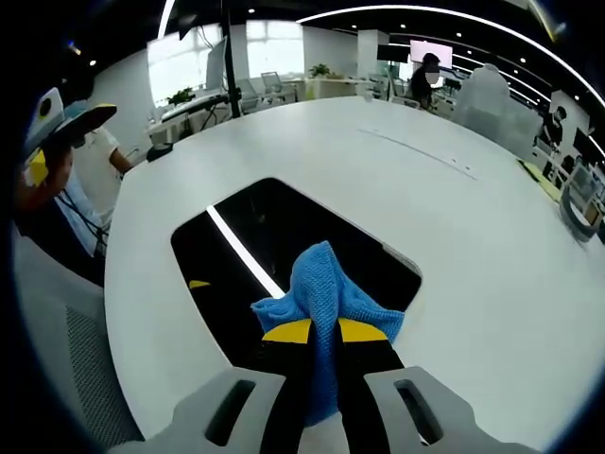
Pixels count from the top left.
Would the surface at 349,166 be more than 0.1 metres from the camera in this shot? yes
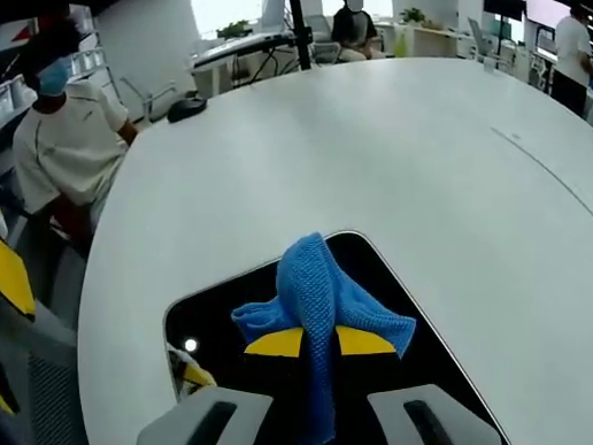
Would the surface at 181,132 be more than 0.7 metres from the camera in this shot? no
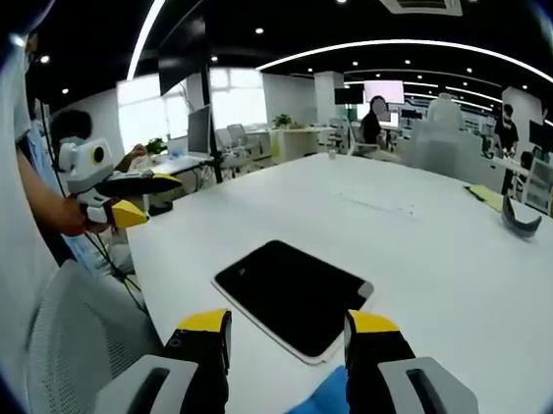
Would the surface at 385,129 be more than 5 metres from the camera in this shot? no
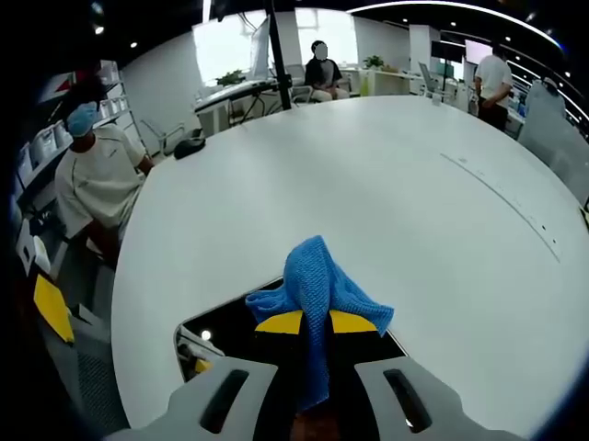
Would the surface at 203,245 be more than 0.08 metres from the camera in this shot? yes
